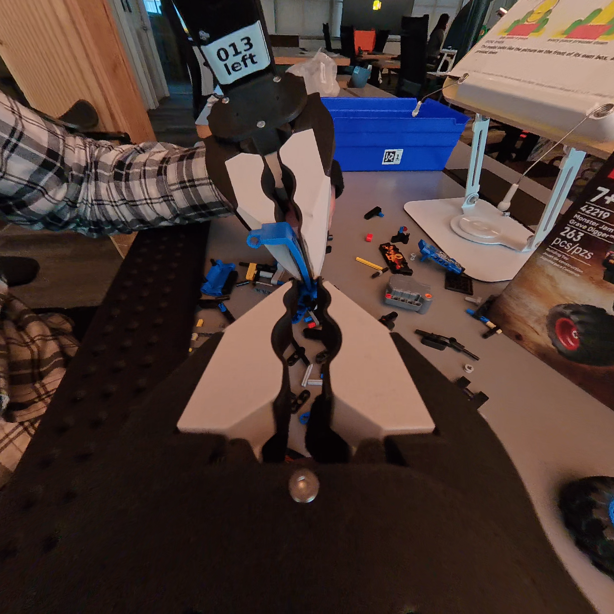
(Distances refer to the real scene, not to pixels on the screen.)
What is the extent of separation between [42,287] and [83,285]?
0.201m

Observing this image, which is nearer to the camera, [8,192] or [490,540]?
[490,540]

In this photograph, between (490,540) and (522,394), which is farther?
(522,394)

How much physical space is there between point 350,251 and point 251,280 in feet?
0.490

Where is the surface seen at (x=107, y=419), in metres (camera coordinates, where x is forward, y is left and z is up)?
(0.189, 0.146, -0.082)

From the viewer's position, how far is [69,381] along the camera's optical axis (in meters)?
0.210

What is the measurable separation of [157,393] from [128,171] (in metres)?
0.343

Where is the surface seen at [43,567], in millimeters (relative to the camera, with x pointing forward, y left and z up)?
(137, 140, -138)

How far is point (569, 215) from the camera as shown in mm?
197

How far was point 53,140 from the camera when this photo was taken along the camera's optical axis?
0.280 meters

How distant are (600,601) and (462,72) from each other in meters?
0.538

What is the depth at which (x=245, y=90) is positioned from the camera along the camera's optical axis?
187 mm

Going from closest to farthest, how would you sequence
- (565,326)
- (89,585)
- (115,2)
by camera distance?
(89,585) < (565,326) < (115,2)

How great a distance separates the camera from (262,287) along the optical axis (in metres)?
0.309

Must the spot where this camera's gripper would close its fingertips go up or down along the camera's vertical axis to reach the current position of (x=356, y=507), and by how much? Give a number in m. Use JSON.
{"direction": "down", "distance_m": 0.051}

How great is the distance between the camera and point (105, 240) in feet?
5.449

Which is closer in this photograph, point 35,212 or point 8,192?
point 8,192

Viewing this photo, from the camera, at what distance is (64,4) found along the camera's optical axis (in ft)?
1.502

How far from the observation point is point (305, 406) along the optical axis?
0.722ft

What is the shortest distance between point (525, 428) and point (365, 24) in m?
6.652

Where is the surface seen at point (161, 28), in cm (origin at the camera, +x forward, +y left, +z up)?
(443.1, 250.0, 478.3)

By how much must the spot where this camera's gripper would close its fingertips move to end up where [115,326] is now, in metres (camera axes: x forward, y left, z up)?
(0.095, 0.184, -0.033)

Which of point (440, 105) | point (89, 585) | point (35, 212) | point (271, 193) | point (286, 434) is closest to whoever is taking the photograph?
point (89, 585)

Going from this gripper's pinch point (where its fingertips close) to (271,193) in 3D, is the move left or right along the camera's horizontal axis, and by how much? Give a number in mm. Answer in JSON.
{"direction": "left", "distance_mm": 25}

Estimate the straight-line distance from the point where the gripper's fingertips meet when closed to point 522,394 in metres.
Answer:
0.228

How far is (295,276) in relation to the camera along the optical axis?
0.483 feet

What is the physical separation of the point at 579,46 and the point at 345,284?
0.330 meters
